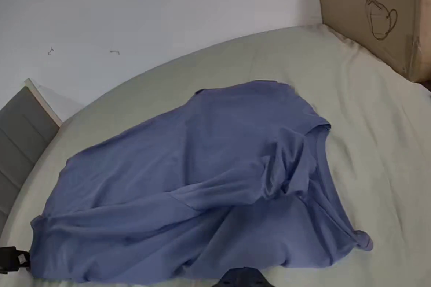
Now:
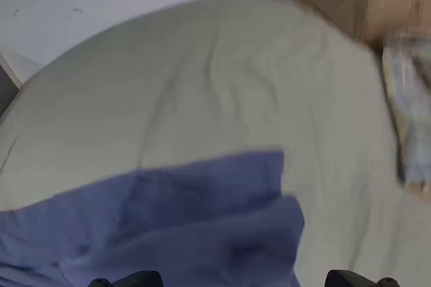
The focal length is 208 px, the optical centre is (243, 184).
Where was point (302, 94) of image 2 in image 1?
[377, 156]
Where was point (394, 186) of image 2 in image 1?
out of view
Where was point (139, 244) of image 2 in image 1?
moved
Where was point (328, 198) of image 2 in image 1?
[414, 277]
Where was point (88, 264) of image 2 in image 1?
out of view
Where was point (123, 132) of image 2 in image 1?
hidden
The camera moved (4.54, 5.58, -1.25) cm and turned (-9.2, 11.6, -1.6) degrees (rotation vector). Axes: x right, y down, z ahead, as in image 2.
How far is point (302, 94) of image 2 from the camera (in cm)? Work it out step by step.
Match in image 1: (377, 156)
Lens distortion: too large to triangulate
Estimated depth ≈ 27.6 cm
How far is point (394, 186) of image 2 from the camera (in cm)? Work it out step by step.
Match in image 1: out of view, so can't triangulate
Estimated depth ≈ 20.6 cm
